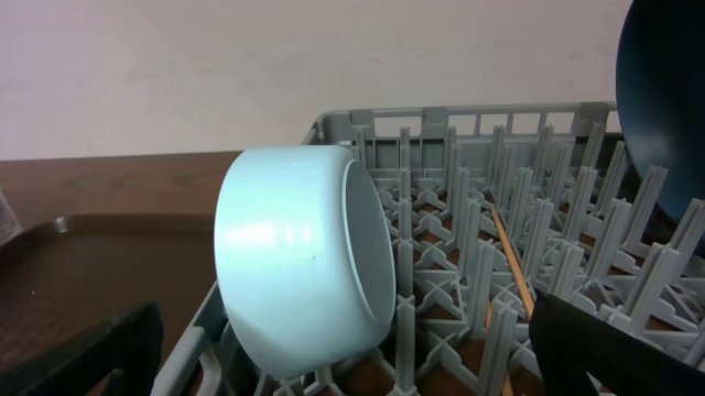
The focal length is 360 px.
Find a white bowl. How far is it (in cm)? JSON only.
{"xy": [304, 262], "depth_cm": 13.4}
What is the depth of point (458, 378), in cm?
24.6
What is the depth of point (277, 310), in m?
0.135
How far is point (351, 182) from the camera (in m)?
0.160
